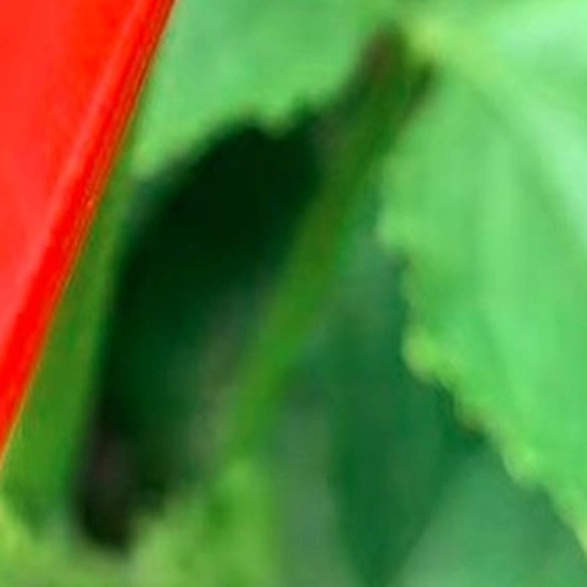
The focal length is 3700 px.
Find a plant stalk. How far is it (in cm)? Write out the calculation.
Pixel: (322, 241)
Edges: (226, 462), (402, 49)
Span in the image = √((402 − 226)² + (462 − 49)²) = 449 px
True span ≈ 3.4 cm
Depth = focal length × true span / span in the image = 3700 × 3.4 / 449 = 28.0 cm
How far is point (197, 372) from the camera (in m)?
0.345
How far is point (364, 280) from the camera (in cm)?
32.8
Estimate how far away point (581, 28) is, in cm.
27.7
